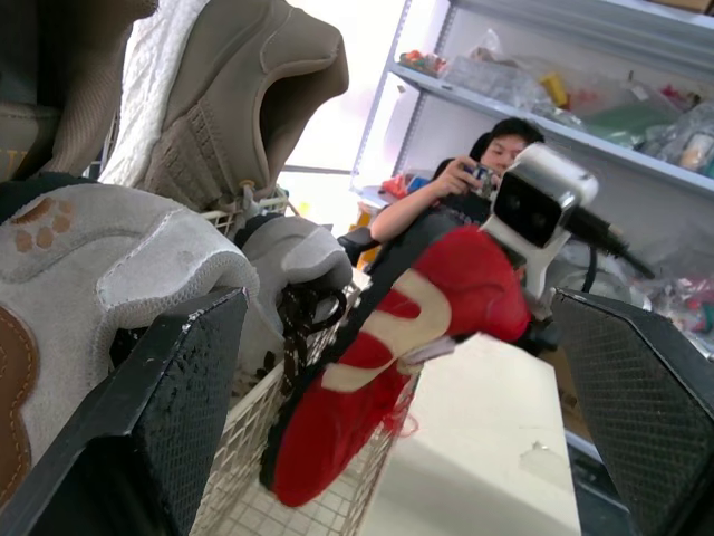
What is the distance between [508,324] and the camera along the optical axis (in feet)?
0.61

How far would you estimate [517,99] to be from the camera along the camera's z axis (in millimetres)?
1486

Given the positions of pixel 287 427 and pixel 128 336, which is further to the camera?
pixel 287 427

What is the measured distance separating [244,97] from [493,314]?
157 mm

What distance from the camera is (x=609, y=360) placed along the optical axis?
7.8 cm

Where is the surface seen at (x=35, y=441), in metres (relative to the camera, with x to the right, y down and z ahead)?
(-0.077, 0.042, 0.102)

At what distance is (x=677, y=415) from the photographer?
0.202ft

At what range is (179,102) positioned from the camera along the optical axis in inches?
8.65

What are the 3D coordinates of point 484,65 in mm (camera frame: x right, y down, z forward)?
(439, -696, 1520)

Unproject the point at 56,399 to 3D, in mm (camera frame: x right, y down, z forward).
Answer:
(-71, 32, 101)

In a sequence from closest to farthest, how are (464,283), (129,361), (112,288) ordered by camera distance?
(129,361) < (112,288) < (464,283)

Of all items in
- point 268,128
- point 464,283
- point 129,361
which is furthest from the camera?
point 268,128

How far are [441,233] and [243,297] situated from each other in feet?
0.40

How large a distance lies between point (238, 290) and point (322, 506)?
0.28 m

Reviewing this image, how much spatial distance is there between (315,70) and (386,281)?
0.376 ft

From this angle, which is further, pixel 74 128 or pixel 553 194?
pixel 553 194

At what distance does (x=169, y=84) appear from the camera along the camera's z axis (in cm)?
22.2

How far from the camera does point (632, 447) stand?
0.233ft

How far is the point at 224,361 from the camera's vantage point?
0.09 m

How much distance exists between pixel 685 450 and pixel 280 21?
24.4 centimetres

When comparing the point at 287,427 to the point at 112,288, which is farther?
the point at 287,427

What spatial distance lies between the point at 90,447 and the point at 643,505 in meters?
0.08

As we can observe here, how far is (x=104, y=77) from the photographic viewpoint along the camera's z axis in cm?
14.0
